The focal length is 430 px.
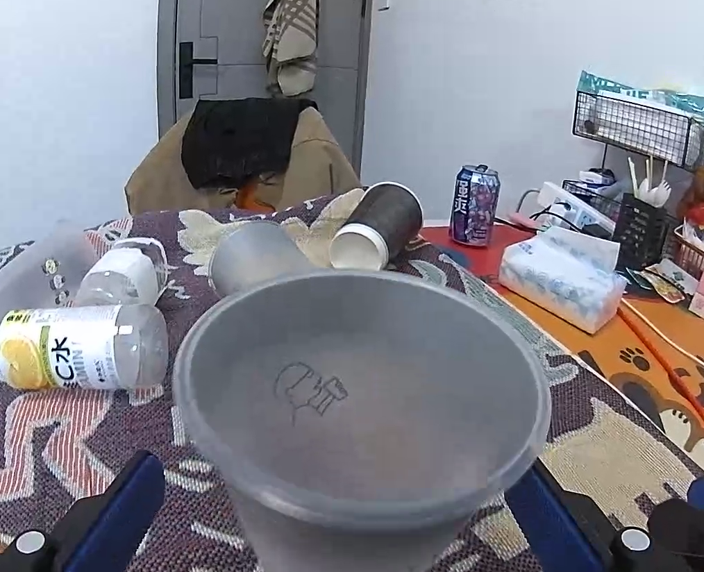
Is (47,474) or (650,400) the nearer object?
(47,474)

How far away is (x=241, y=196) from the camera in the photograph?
39.99 inches

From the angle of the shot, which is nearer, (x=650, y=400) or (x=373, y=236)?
(x=650, y=400)

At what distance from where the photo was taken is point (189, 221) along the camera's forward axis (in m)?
0.530

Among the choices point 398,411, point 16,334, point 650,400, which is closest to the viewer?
point 398,411

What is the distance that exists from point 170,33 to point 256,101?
784 mm

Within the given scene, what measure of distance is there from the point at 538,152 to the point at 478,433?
112.0cm

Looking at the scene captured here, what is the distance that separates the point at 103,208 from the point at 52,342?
157.7cm

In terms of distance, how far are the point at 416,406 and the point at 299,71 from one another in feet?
5.478

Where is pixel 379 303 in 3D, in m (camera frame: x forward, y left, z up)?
(0.132, -0.008, -0.005)

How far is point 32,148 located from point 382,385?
5.939 feet

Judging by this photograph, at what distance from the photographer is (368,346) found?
133 mm

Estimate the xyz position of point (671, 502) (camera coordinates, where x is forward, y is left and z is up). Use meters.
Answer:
(0.102, -0.112, -0.069)

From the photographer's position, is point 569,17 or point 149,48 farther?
point 149,48

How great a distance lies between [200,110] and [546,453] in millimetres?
1075

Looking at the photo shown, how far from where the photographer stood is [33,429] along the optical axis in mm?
230

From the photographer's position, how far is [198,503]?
208 mm

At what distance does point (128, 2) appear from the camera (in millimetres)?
1212

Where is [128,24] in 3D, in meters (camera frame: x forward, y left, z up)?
(1.257, 0.834, 1.043)

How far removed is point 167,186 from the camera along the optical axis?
98.8 centimetres

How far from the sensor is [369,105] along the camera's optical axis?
181.7 centimetres

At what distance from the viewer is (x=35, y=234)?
142.2 centimetres

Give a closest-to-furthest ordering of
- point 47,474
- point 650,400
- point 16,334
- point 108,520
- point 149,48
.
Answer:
1. point 108,520
2. point 47,474
3. point 16,334
4. point 650,400
5. point 149,48
